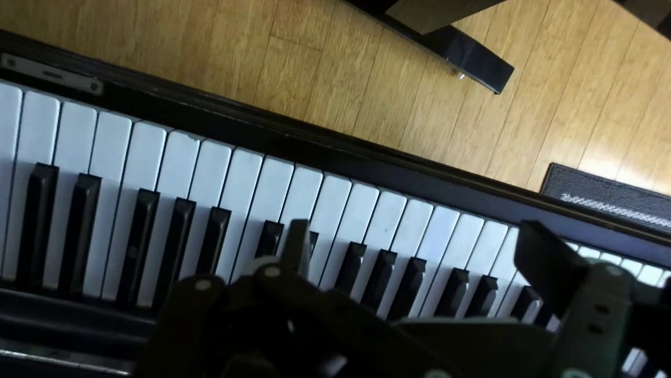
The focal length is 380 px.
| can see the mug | Nope |
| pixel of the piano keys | [241, 173] |
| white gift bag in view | Nope |
